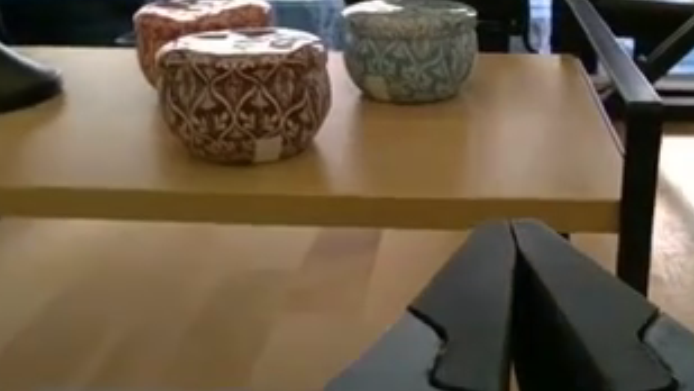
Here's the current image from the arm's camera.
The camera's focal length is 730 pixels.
pixel (x=641, y=196) z-depth (inches) = 8.6
pixel (x=560, y=288) camera depth (inches) = 3.1
pixel (x=111, y=14) depth value (inches) = 79.2
